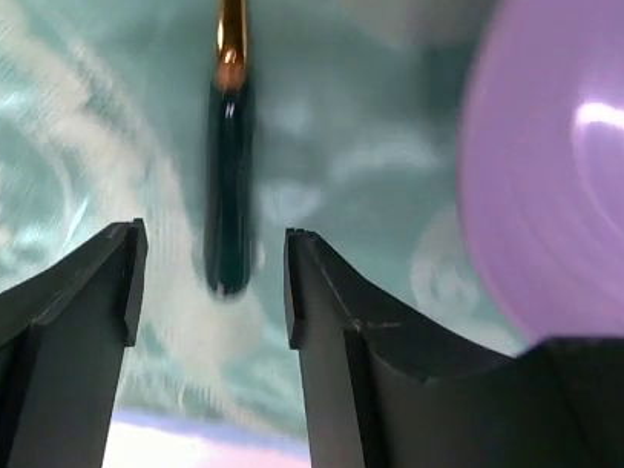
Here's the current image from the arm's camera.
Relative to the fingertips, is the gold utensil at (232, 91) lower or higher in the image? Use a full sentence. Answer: In the image, the gold utensil at (232, 91) appears higher than the fingertips.
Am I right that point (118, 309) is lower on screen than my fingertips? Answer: Yes.
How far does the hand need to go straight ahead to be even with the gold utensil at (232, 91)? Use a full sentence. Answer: The remaining forward travel before the fingers are even with the gold utensil at (232, 91) is 1.2 in.
